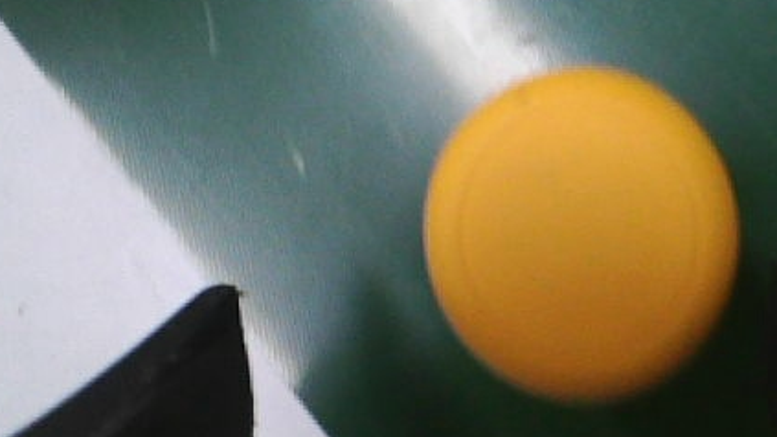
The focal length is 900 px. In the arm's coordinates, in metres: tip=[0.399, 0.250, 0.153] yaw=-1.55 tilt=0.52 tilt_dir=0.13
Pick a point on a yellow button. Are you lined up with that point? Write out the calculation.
Yellow button: pixel (583, 224)
Going straight down, the gripper lands at: (521, 346)
Error right in the picture ~ 0.008 m
Error up in the picture ~ 0.015 m
Picture right, in the arm's axes = (cos(yaw), sin(yaw)) = (cos(-1.55), sin(-1.55)) = (0.021, -1.000)
Picture up, in the arm's axes = (-sin(yaw), cos(yaw)) = (1.000, 0.021)
Move = error right * picture right + error up * picture up = 0.008 * (0.021, -1.000) + 0.015 * (1.000, 0.021) = (0.015, -0.008) m
New position = tip + move = (0.399, 0.250) + (0.015, -0.008) = (0.414, 0.242) m
Length of the move = sqrt(0.015**2 + (-0.008)**2) = 0.017 m
Lined up (within 0.02 m)? 0.017 < 0.02, so yes
